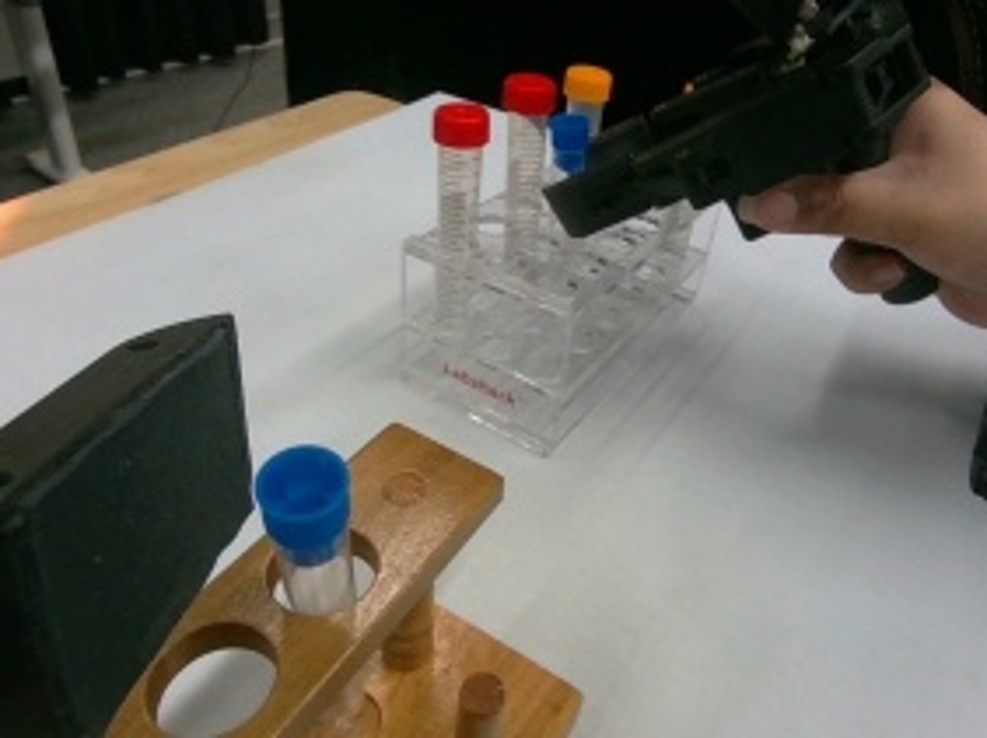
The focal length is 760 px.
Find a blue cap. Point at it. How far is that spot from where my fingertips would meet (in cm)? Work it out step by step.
Where the fingertips would meet: at (603, 369), depth: about 11.4 cm
Blue cap: at (306, 473), depth: about 13.9 cm
Ahead = object depth - fingertip depth = 13.9 - 11.4 = 2.5 cm
Right of the fingertips: about -5.2 cm
Down from the fingertips: about 2.1 cm
Distance = sqrt(ahead^2 + right^2 + down^2) = sqrt(2.5^2 + (-5.2)^2 + 2.1^2) = 6.1 cm
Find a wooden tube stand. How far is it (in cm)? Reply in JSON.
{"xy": [428, 494], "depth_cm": 18.3}
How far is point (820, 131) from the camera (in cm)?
24.3
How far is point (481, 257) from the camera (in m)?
0.307
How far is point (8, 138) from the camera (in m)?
1.863
